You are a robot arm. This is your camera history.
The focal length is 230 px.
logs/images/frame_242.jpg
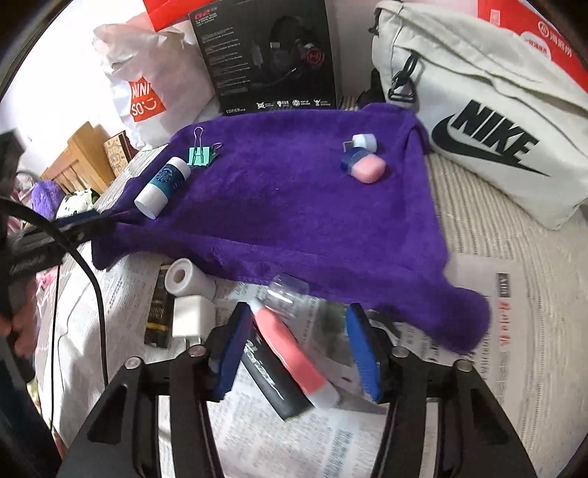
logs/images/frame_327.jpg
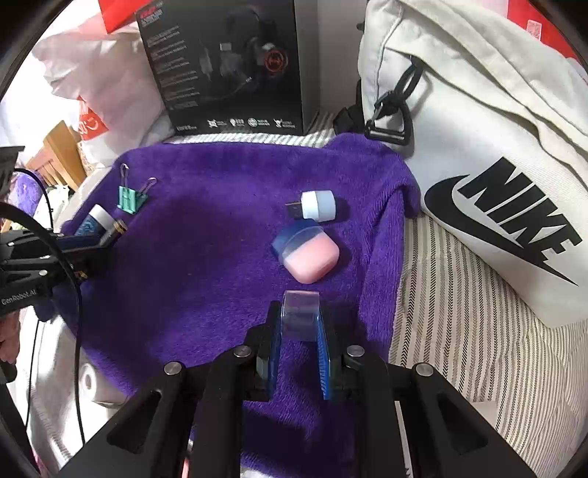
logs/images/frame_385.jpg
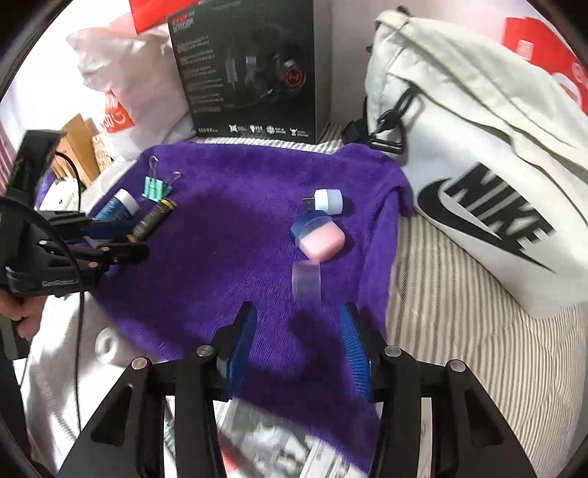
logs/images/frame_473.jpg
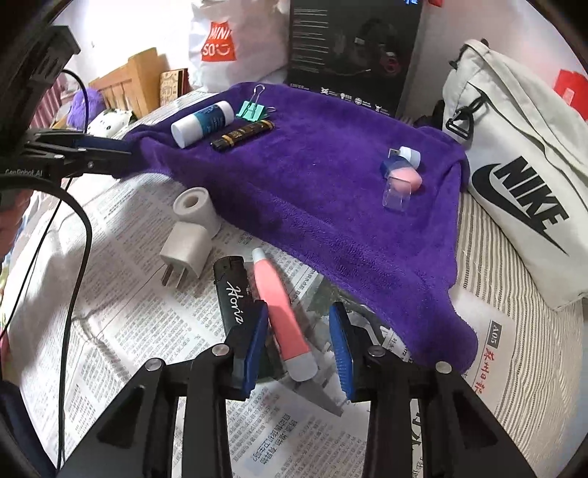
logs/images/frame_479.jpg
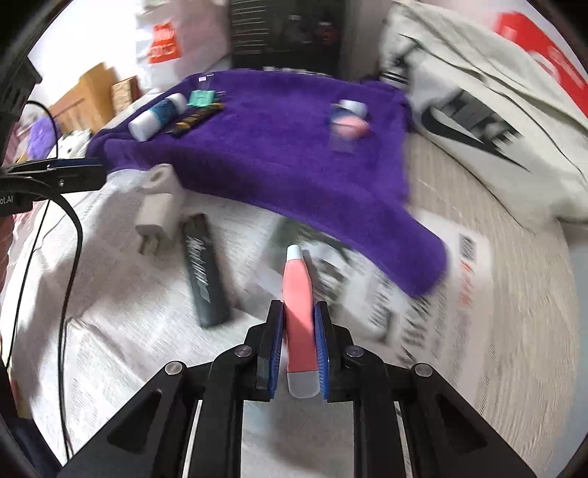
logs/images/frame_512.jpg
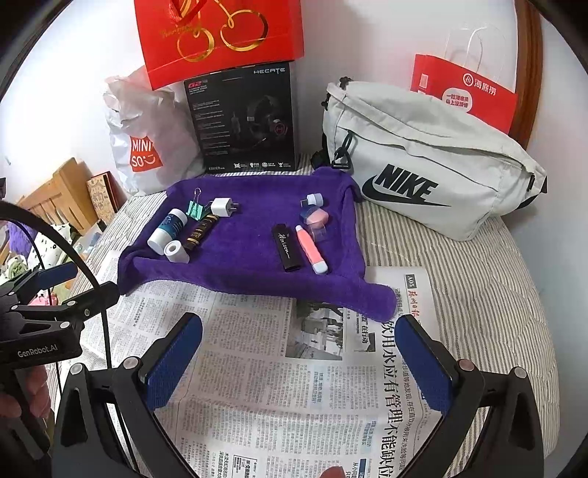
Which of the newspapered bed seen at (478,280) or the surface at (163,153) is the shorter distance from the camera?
the newspapered bed seen at (478,280)

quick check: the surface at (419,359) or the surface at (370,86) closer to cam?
the surface at (419,359)

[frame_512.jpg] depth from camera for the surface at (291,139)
roughly 40.7cm

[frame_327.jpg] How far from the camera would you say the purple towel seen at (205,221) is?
roughly 17.9cm

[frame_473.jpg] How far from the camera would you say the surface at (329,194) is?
roughly 18.9cm

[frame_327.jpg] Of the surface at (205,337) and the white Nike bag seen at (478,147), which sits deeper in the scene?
the surface at (205,337)

